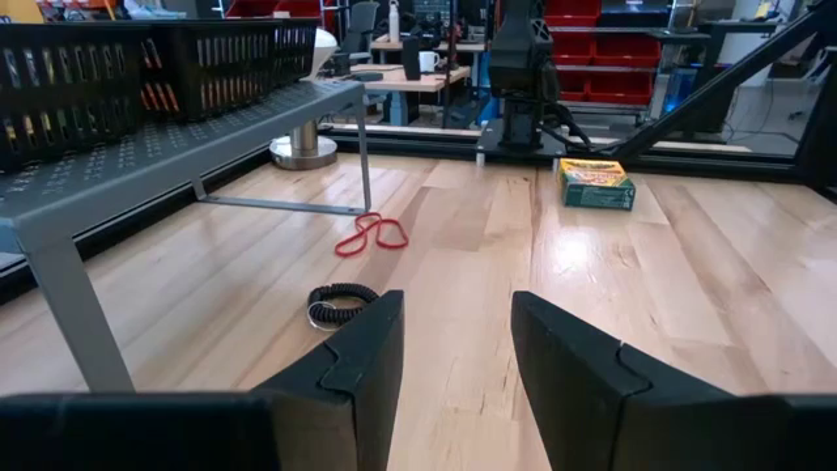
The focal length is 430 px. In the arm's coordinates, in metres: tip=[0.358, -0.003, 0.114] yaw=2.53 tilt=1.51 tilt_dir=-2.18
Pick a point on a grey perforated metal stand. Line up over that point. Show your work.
Grey perforated metal stand: at (71, 194)
Spot straight below the gripper: below the picture
Error right in the picture: about -0.136 m
Error up in the picture: about 0.050 m
Picture right, in the arm's axes = (cos(yaw), sin(yaw)) = (cos(2.53), sin(2.53)) = (-0.819, 0.574)
Picture up, in the arm's axes = (-sin(yaw), cos(yaw)) = (-0.574, -0.819)
Move = error right * picture right + error up * picture up = -0.136 * (-0.819, 0.574) + 0.050 * (-0.574, -0.819) = (0.083, -0.119) m
Goal = tip + move = (0.358, -0.003) + (0.083, -0.119) = (0.441, -0.122) m
Length of the move = sqrt(0.083^2 + (-0.119)^2) = 0.145 m
Already lined up (within 0.02 m)? 0.145 >= 0.02, so no
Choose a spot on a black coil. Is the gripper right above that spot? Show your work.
Black coil: at (327, 314)
Spot straight below the gripper: below the picture
Error right in the picture: about -0.079 m
Error up in the picture: about 0.156 m
Picture right, in the arm's axes = (cos(yaw), sin(yaw)) = (cos(2.53), sin(2.53)) = (-0.819, 0.574)
Picture up, in the arm's axes = (-sin(yaw), cos(yaw)) = (-0.574, -0.819)
Move = error right * picture right + error up * picture up = -0.079 * (-0.819, 0.574) + 0.156 * (-0.574, -0.819) = (-0.025, -0.173) m
Goal = tip + move = (0.358, -0.003) + (-0.025, -0.173) = (0.333, -0.176) m
Length of the move = sqrt((-0.025)^2 + (-0.173)^2) = 0.175 m
Lined up (within 0.02 m)? 0.175 >= 0.02, so no
